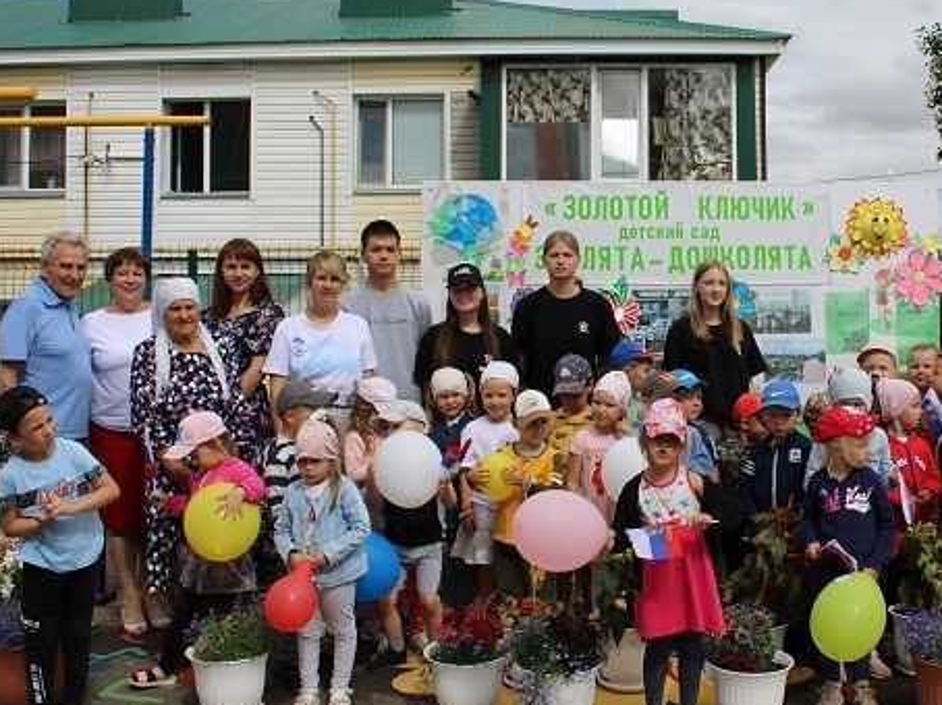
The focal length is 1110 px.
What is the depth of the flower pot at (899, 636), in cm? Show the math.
Opposite edges: (895, 604), (904, 674)
Real span ≈ 31.7 cm
Span in pixels = √((904 − 895)² + (674 − 604)²) = 71 px
Distance from the camera = focal length × real span / span in pixels = 1110 × 31.7 / 71 = 495.6 cm
